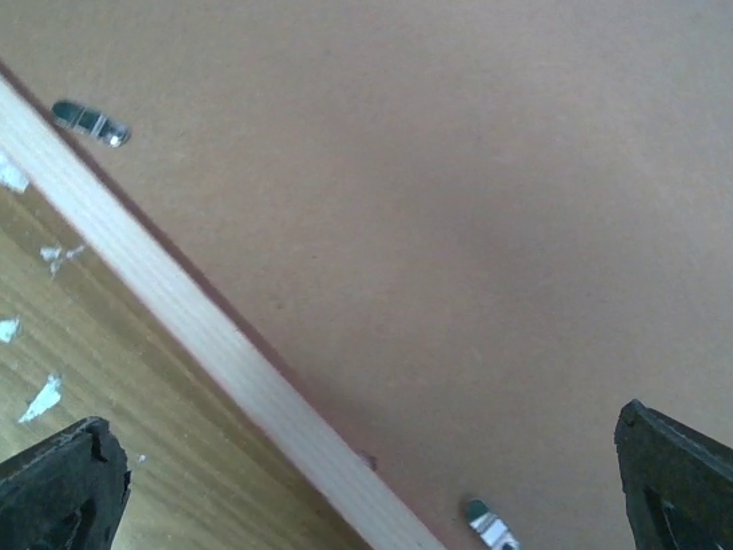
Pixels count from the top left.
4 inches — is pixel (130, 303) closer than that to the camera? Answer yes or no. no
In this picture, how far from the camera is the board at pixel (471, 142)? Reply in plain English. The camera is 8.2 inches from the board at pixel (471, 142).
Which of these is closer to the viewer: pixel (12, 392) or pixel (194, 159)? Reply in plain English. pixel (12, 392)
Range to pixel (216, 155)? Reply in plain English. It's about 7.1 inches away.
